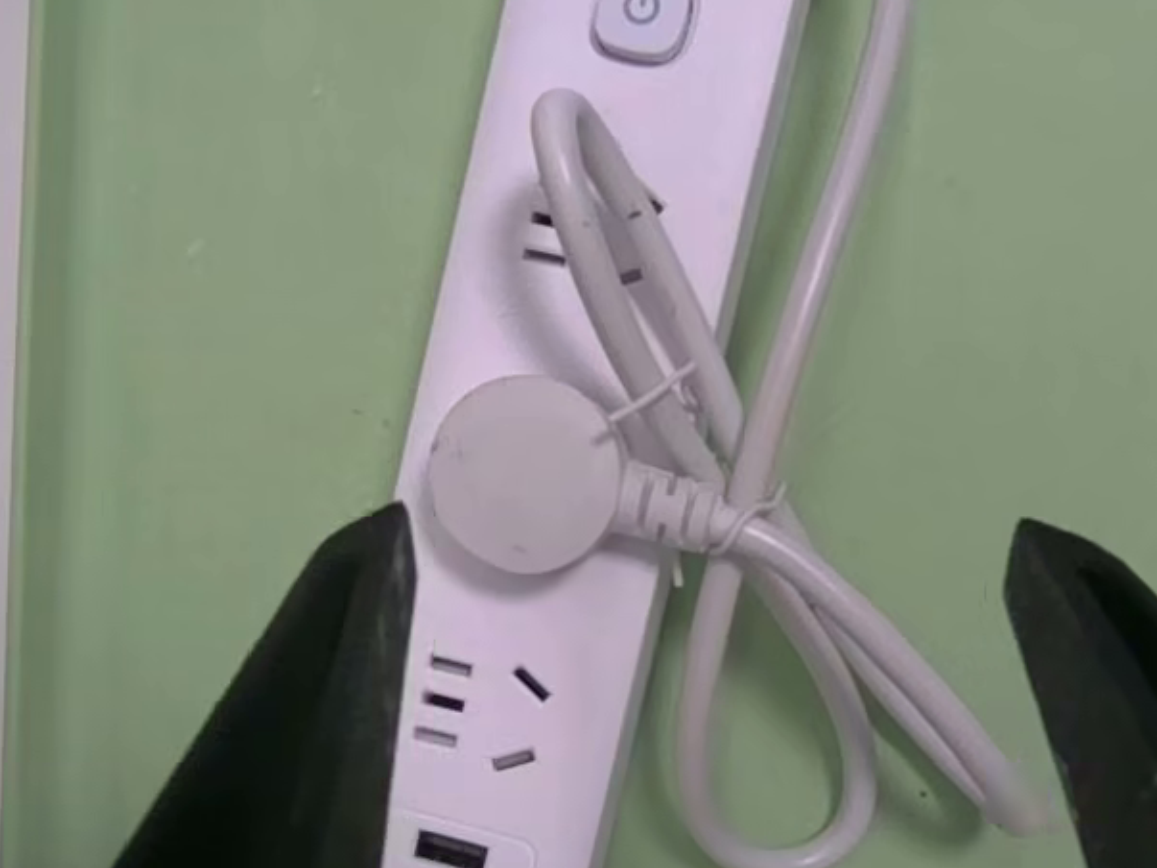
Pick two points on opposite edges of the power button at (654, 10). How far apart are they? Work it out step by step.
True size ~ 1.6 cm
Opposite edges: (596, 2), (691, 16)
Size in pixels = sqrt((691 - 596)**2 + (16 - 2)**2) = 96 px
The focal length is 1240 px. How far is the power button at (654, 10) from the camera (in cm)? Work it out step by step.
Distance from the camera = focal length * true size / size in pixels = 1240 * 1.6 / 96 = 20.7 cm
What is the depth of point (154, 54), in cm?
24.9
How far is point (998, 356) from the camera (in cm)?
23.3
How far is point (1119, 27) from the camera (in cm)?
22.9
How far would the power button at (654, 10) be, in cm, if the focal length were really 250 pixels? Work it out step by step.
Distance from the camera = focal length * true size / size in pixels = 250 * 1.6 / 96 = 4.2 cm
